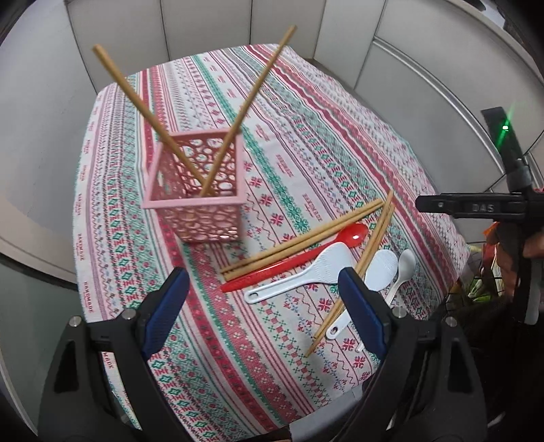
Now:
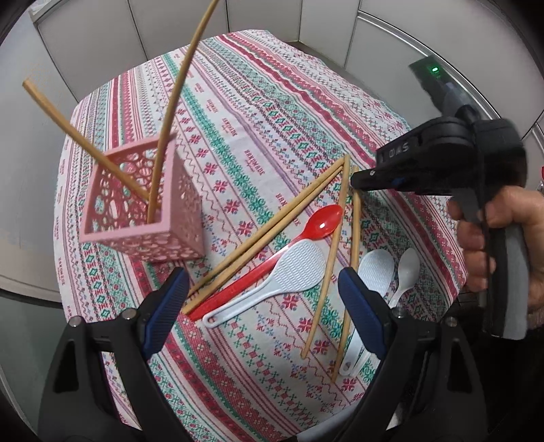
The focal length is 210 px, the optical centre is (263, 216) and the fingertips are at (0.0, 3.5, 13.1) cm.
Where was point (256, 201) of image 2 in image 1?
[286, 198]
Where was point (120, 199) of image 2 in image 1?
[177, 177]
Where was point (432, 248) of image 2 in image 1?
[426, 251]
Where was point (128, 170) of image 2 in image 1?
[187, 153]
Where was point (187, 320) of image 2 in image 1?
[219, 298]
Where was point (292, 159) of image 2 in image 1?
[316, 167]
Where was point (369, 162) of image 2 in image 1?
[377, 176]
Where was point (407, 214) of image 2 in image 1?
[406, 221]
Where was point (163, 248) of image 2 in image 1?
[213, 226]
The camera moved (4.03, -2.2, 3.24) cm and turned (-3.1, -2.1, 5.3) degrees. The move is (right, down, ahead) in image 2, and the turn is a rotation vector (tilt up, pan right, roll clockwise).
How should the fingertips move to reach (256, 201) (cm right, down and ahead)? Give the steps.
Match in image 1: (286, 198)
Lens distortion: small
With the camera's turn undone = (286, 198) rotated by (3.1, 2.1, -5.3) degrees = (292, 184)
Disparity in x = 292 - 256 = 36 px
Pixels from centre = 292 - 263 = 29 px
Depth = (focal length * move right - pixels from centre * move ahead) / disparity = (210 * 4.03 - 29 * 3.24) / 36 = (846.3 - 93.96) / 36 = 752.34 / 36 = 20.9 cm
Right of the camera = (x - centre x) * depth / focal length = (256 - 263) * 20.9 / 210 = -0.7 cm
Down from the camera = (y - centre y) * depth / focal length = (201 - 216) * 20.9 / 210 = -1.5 cm
Offset = (right, down, depth) - fingertips = (-0.7, -1.5, 20.9) - (0.0, 3.5, 13.1) = (-0.7, -5.0, 7.8) cm
Would the fingertips close on that exact spot? no
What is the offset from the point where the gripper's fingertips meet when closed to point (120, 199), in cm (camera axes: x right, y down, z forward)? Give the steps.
Match in image 1: (177, 177)
Lens distortion: too large to triangulate
Estimated depth ≈ 14.4 cm
Right of the camera ≈ -11.8 cm
Down from the camera ≈ -1.4 cm
Offset = (right, down, depth) - fingertips = (-11.8, -1.4, 14.4) - (0.0, 3.5, 13.1) = (-11.8, -4.9, 1.3) cm
Would the fingertips close on that exact spot? no
